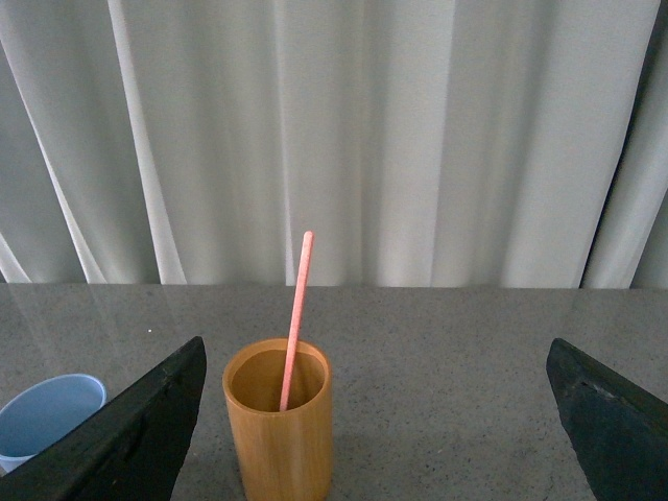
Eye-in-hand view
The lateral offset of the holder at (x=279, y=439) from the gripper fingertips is 47 millimetres to the left.
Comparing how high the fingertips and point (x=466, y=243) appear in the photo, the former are lower.
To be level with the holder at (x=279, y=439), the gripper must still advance 110 millimetres.
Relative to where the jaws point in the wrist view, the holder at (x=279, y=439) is 187 millimetres down.
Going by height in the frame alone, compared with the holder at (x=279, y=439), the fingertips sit higher.
